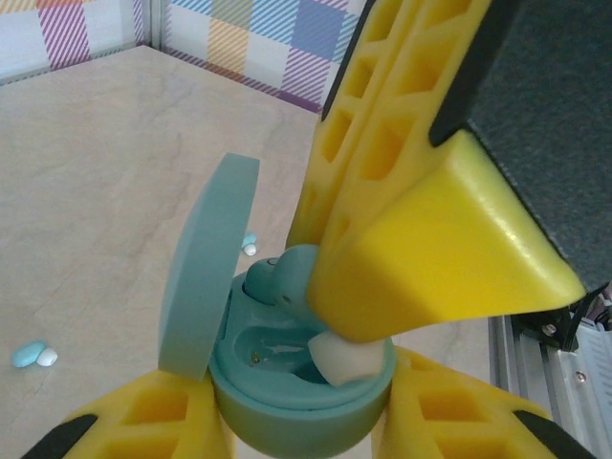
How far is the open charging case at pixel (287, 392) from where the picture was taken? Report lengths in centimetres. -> 6.3 cm
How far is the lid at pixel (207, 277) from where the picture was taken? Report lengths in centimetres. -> 5.7 cm
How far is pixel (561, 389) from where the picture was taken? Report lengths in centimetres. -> 36.6 cm
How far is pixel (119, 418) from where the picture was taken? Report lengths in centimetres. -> 5.9 cm
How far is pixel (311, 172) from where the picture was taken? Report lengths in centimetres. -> 8.2 cm
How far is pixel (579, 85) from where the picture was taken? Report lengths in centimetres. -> 4.1 cm
